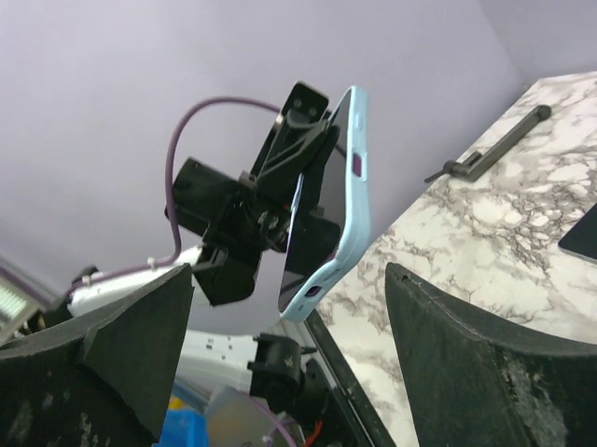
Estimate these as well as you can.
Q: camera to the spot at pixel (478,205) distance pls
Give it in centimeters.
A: 64.4
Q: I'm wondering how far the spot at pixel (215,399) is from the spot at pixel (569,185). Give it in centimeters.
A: 77.6
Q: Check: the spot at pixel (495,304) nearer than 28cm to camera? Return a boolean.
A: false
